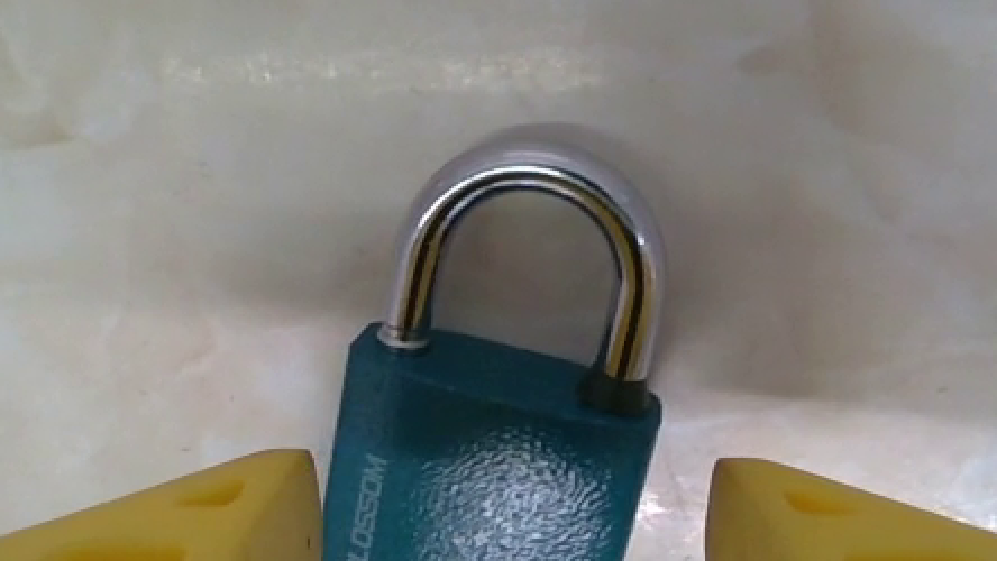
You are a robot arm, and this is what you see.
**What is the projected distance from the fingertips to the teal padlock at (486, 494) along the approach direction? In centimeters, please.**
0.6

